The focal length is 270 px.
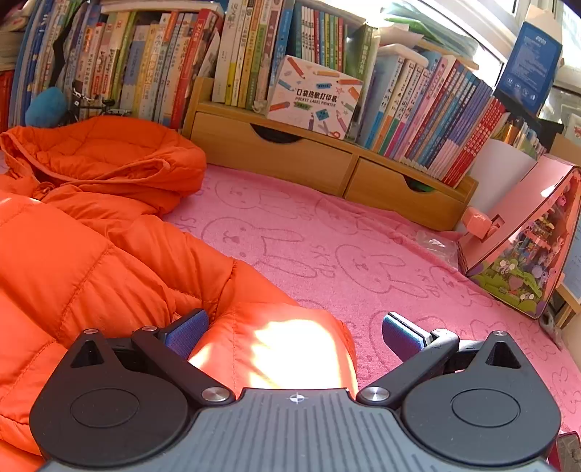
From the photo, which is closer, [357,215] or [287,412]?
[287,412]

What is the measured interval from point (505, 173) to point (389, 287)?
0.330 metres

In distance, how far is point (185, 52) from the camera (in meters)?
0.284

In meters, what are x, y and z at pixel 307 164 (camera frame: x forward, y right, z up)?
(0.366, 0.014, 0.118)

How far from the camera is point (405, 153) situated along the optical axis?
1.351 feet

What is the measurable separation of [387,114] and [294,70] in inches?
6.06

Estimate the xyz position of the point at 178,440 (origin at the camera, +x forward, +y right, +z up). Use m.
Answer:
(0.039, -0.023, -0.037)

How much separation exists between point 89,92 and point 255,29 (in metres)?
0.279

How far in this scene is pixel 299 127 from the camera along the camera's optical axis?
1.115 ft

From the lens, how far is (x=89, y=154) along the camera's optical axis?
8.65 inches

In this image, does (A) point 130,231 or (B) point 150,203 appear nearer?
(A) point 130,231

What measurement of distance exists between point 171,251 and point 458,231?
468 millimetres

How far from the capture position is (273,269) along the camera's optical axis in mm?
221

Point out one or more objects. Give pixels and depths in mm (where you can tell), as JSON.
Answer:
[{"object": "jacket", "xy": [283, 344]}, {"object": "pink toy box", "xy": [526, 247], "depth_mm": 281}]

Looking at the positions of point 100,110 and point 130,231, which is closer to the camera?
point 130,231

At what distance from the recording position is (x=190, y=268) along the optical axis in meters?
0.138

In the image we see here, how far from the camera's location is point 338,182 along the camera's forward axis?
0.387m

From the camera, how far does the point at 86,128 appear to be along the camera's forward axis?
24.9cm
